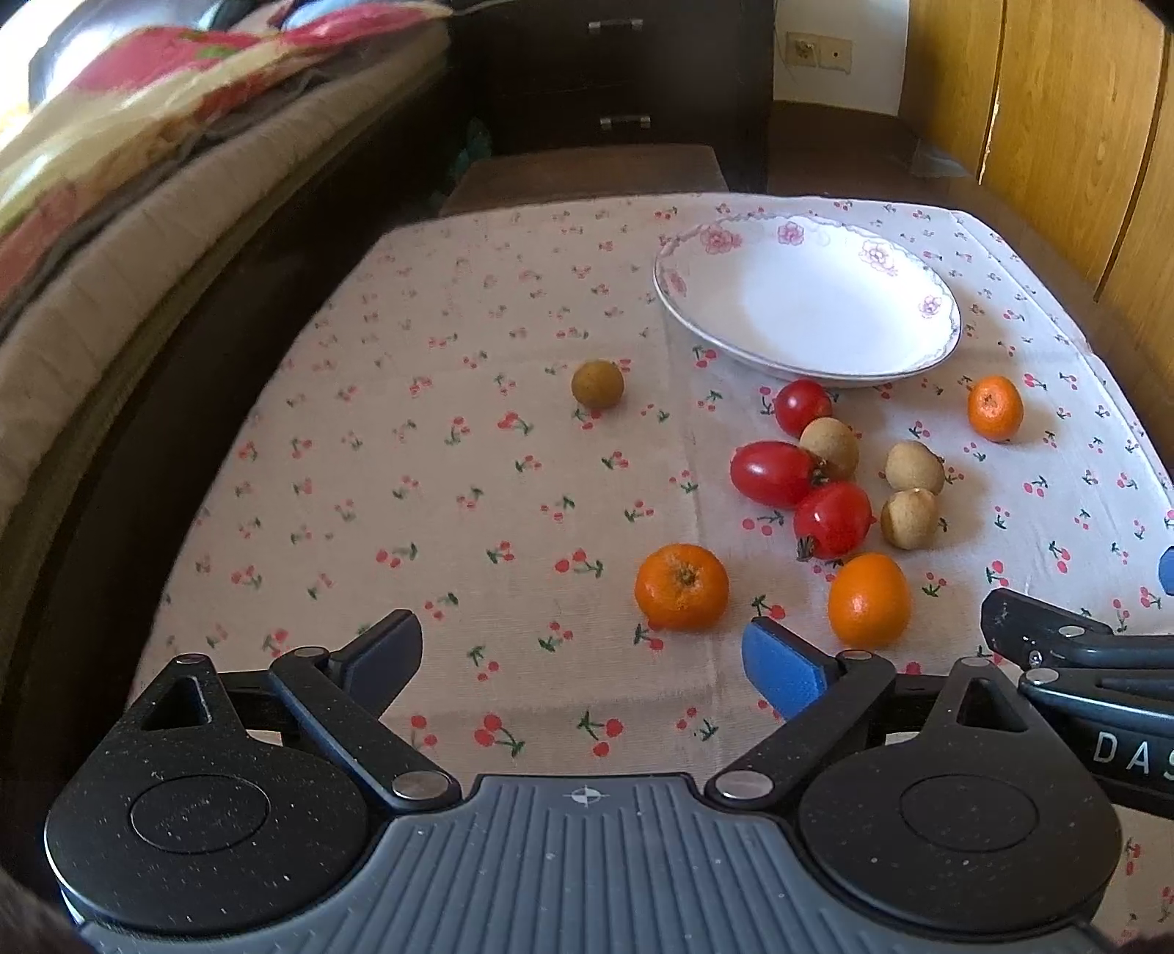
the orange @ (682, 584) real width ... 1.4 inches
viewer distance to the cherry-print cloth @ (417, 459) ... 10.7 inches
which farther the orange @ (682, 584) or the red tomato @ (800, 402) ... the red tomato
spatial distance the red tomato @ (800, 402) to the orange @ (682, 584) ... 4.4 inches
